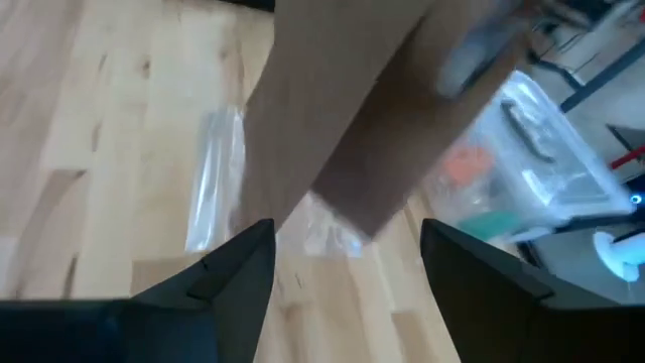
the point at (139, 24)–the bandage seen at (216, 184) distance (mm) = 297
camera range to the bandage seen at (216, 184) (mm) = 387
depth at the point at (118, 273) (mm) = 299
